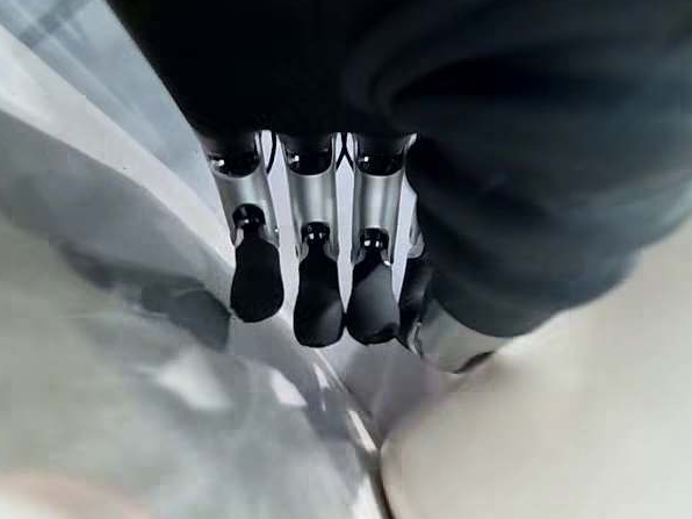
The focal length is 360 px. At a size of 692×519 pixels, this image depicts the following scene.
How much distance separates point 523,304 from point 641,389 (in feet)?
0.254

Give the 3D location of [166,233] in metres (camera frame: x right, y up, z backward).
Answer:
(-0.059, 0.008, -0.123)

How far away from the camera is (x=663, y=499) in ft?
0.325

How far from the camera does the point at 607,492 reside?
10.1 cm

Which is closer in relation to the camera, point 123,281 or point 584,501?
point 123,281

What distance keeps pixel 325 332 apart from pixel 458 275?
5.6cm

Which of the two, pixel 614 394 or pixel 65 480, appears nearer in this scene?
pixel 65 480

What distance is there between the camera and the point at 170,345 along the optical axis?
7.1 cm

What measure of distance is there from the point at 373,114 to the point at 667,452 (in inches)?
5.09

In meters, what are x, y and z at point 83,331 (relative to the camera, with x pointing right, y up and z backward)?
(-0.039, -0.011, -0.055)

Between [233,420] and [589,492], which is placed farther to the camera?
[589,492]

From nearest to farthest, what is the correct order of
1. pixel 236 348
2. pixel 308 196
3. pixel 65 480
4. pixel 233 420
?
1. pixel 65 480
2. pixel 233 420
3. pixel 236 348
4. pixel 308 196

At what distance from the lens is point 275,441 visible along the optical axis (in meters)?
0.078

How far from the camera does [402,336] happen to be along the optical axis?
120 millimetres

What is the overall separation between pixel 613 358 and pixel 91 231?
150mm

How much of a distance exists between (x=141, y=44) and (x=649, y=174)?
8.2 cm

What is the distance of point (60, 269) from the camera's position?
61mm

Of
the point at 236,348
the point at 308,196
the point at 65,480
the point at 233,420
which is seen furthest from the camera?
the point at 308,196

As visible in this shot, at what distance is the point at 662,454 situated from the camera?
0.339 feet

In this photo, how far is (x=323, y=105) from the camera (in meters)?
0.069

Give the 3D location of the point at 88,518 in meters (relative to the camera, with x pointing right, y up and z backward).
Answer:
(-0.027, -0.027, -0.037)

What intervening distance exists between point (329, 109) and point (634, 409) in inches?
4.94

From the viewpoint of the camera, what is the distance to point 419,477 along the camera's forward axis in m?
0.105
